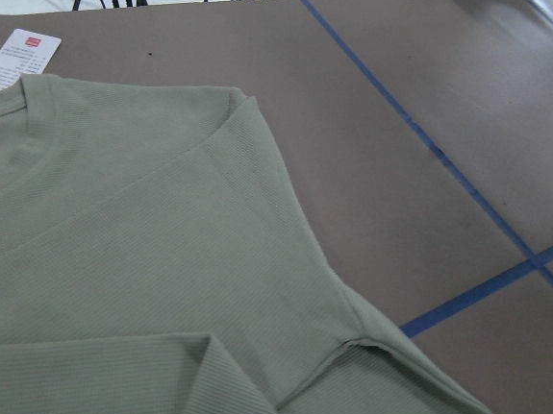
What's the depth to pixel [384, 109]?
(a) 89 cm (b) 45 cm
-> (b) 45 cm
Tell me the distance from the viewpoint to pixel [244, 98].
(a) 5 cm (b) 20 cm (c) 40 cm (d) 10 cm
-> (c) 40 cm
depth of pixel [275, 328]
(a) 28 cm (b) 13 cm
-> (a) 28 cm
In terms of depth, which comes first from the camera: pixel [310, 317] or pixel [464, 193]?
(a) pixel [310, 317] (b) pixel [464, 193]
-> (a) pixel [310, 317]
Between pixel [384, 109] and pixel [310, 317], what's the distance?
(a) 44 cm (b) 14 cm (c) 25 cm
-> (c) 25 cm
